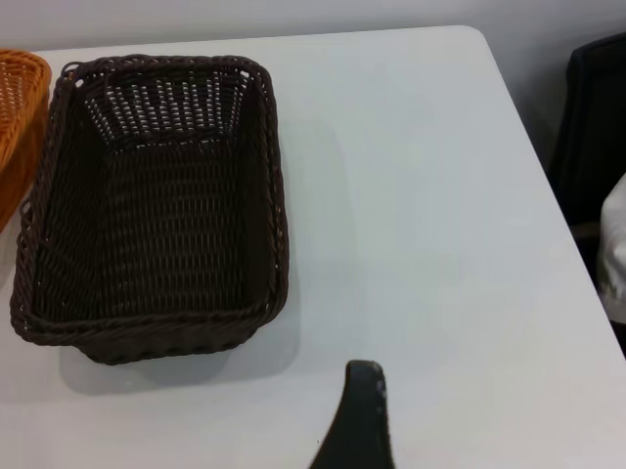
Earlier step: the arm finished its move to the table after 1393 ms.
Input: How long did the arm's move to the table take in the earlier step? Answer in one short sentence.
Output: The move took 1393 ms.
Input: Need to know the nearer one: the spot at <282, 79> or the spot at <487, 391>.
Output: the spot at <487, 391>
Input: what depth is the black basket at <156, 195> at
(in cm)
Output: around 58.4 cm
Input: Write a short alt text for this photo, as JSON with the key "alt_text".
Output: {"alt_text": "A woven basket on a white tabletop, seen from above"}
Input: Determine whether the table at <421, 225> is located at a distance greater than 100 cm from the camera.
Output: no
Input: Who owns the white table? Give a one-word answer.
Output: Unknown
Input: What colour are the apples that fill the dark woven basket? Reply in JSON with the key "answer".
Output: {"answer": "There are no apples in it; the dark woven basket is empty."}
